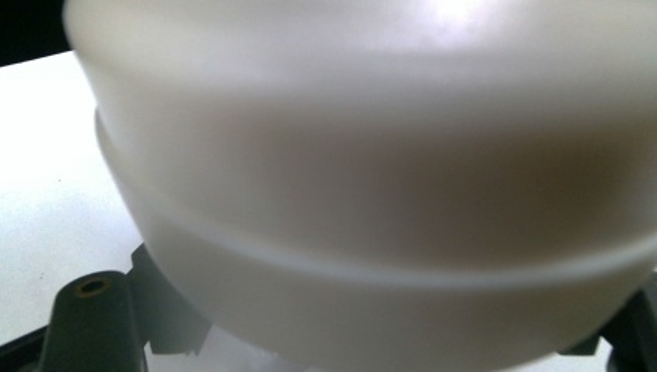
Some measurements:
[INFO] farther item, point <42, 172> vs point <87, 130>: point <87, 130>
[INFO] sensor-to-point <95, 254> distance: 15.3cm
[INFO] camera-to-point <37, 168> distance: 19.7cm
